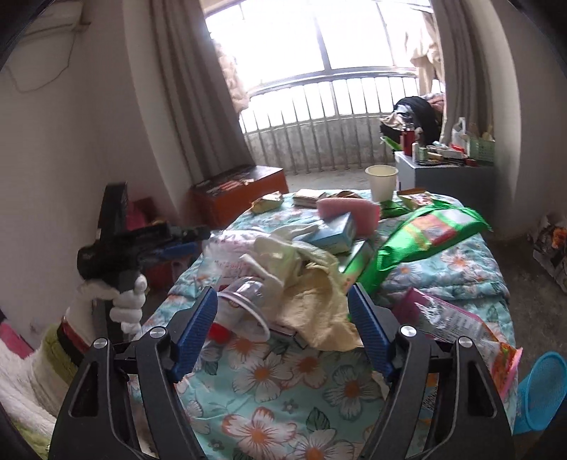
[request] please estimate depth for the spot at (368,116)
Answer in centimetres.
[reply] It's 190.3 centimetres away.
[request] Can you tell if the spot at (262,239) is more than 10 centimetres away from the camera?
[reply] yes
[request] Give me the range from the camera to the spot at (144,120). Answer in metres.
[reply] 0.963 metres, roughly.
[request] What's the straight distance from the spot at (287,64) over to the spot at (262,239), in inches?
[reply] The distance is about 96.7 inches.
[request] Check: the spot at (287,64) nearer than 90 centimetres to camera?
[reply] no
